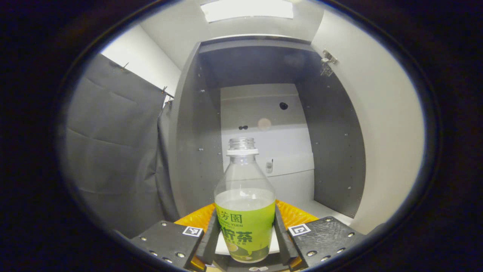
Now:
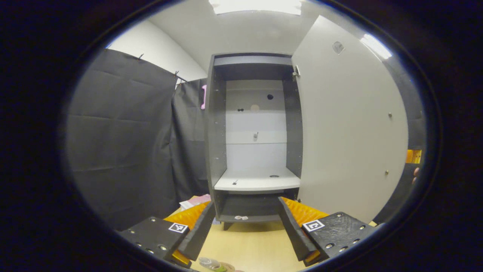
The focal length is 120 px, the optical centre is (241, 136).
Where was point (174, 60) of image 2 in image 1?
[162, 74]
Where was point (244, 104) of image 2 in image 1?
[248, 119]
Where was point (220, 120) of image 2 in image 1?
[211, 145]
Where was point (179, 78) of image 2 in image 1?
[167, 95]
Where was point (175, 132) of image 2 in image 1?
[162, 158]
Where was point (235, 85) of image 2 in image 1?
[233, 92]
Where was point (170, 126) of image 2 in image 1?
[155, 153]
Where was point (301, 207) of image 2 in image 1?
on the gripper
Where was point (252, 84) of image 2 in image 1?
[256, 90]
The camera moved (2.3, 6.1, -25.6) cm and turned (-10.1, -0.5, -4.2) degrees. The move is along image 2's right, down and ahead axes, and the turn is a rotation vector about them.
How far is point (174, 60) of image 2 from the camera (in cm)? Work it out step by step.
Match in image 1: (162, 74)
Lens distortion: too large to triangulate
Estimated depth ≈ 131.6 cm
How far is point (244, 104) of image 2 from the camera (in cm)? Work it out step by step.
Match in image 1: (248, 119)
Lens distortion: too large to triangulate
Estimated depth ≈ 72.5 cm
